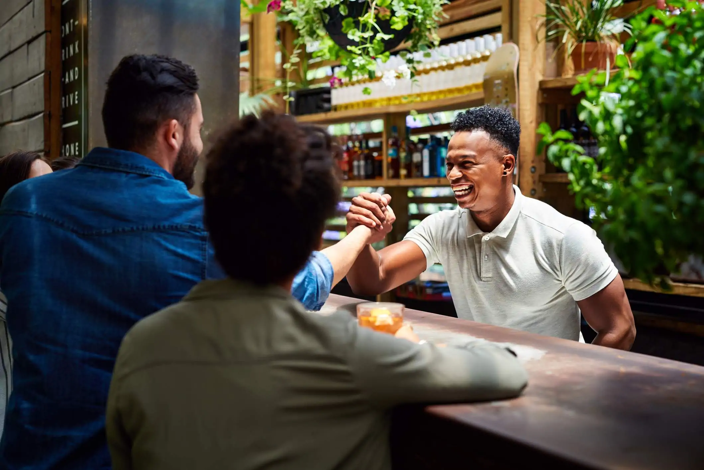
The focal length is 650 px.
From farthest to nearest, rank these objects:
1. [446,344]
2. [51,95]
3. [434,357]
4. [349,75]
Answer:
[349,75], [51,95], [446,344], [434,357]

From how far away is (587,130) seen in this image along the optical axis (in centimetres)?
333

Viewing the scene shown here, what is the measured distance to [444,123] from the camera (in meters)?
4.41

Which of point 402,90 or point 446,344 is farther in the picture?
point 402,90

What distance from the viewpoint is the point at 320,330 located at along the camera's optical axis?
0.91 m

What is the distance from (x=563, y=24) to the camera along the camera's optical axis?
3.31m

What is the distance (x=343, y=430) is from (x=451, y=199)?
362 cm

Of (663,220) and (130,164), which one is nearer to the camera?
(663,220)

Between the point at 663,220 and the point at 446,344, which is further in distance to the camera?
the point at 446,344

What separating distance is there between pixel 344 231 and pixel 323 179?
4.37 meters

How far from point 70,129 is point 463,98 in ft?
7.27

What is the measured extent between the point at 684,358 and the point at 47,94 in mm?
3007

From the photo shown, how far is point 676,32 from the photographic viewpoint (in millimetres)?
896

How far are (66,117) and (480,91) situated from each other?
87.2 inches

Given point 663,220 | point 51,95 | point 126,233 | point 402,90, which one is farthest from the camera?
point 402,90

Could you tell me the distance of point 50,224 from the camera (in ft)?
3.87

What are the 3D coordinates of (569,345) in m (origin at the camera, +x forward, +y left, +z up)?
(1.42, -0.47, -0.24)

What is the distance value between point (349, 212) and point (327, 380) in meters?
1.15

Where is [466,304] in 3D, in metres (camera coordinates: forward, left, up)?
(2.26, -0.40, -0.24)

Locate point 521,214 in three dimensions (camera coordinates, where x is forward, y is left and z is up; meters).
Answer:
(2.19, -0.57, 0.07)

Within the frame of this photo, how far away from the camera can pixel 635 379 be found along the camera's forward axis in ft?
3.77

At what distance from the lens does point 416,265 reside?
2.43m

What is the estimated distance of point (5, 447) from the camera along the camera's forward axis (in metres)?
1.22
